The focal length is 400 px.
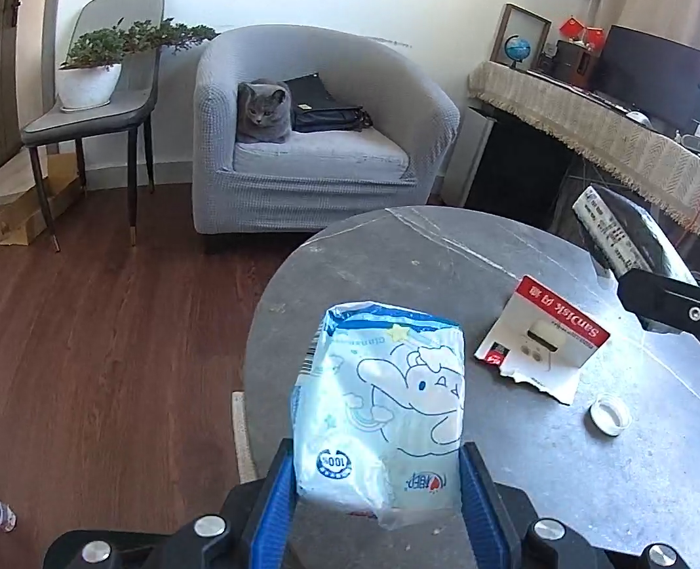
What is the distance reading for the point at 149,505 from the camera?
0.565 meters

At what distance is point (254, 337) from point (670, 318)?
0.213m

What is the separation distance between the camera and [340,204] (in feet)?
3.620

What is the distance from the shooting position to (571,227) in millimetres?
1565

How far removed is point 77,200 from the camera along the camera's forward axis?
134.4 centimetres

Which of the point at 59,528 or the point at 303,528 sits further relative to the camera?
the point at 59,528

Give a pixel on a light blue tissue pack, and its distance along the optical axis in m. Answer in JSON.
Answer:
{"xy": [381, 412], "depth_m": 0.118}

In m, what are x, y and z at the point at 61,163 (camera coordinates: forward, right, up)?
(1.299, -1.183, 0.550)

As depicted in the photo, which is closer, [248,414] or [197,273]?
[248,414]

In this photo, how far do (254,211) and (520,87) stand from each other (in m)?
1.064

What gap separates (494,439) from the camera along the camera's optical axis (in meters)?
0.199

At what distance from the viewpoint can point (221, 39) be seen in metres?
1.022

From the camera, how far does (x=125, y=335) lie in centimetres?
86.7

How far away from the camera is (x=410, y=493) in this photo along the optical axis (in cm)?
10.3

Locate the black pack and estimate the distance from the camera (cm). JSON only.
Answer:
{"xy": [622, 236], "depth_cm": 14.7}

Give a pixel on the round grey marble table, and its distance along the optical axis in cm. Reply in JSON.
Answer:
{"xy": [641, 503], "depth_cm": 16.9}

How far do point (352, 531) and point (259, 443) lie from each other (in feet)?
0.197

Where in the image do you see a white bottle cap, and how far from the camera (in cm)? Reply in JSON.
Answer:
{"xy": [611, 415], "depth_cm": 22.3}

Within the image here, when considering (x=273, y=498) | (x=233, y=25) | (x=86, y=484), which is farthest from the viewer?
(x=233, y=25)

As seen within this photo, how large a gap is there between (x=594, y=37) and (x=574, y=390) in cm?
187.2

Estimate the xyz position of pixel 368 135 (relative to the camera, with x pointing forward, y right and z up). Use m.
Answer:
(1.173, 0.051, 0.458)
